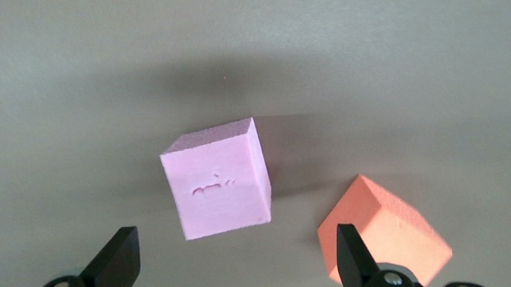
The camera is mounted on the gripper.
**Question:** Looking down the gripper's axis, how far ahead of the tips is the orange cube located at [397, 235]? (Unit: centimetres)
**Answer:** The remaining forward travel before the fingers are even with the orange cube located at [397, 235] is 5.1 centimetres.

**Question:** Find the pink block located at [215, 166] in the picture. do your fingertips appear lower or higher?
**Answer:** In the picture, the fingertips appear lower than the pink block located at [215, 166].

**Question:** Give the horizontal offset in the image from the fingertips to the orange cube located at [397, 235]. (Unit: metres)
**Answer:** The left-right offset of the orange cube located at [397, 235] with respect to the end effector is 0.102 metres to the right.

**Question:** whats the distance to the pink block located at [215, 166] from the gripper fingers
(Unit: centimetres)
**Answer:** Right now, the pink block located at [215, 166] is 6.3 centimetres from the gripper tips.

